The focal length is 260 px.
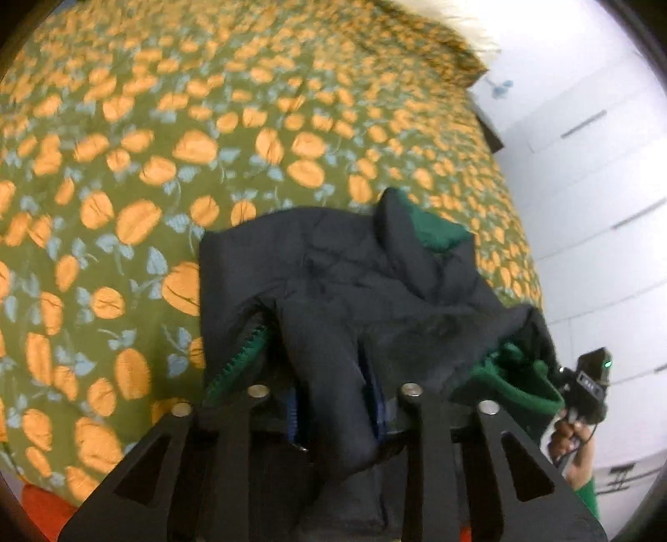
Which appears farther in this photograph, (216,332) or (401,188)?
(401,188)

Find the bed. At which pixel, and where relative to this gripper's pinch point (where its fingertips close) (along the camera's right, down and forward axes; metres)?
(167, 166), offset (-0.163, -0.145, 0.071)

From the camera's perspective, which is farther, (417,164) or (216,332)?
(417,164)

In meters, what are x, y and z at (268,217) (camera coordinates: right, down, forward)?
(-0.058, -0.055, 0.228)

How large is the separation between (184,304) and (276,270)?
0.08 m

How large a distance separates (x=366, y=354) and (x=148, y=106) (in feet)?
1.16

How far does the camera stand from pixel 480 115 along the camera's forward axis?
1.18 m

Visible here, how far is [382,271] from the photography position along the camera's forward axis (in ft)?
0.90

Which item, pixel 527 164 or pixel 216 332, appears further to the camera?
pixel 527 164

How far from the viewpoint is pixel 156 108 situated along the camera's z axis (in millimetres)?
206

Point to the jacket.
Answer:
(354,291)

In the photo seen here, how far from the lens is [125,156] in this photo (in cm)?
17.8

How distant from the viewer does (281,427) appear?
67mm

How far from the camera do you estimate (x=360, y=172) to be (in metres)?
0.34

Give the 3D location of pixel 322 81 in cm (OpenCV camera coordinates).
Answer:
(-1.7, -37.5, 38.7)

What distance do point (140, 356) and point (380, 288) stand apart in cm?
23.0

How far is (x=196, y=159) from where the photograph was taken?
0.724 ft

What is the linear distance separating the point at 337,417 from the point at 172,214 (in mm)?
212

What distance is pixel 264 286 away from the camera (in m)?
0.20
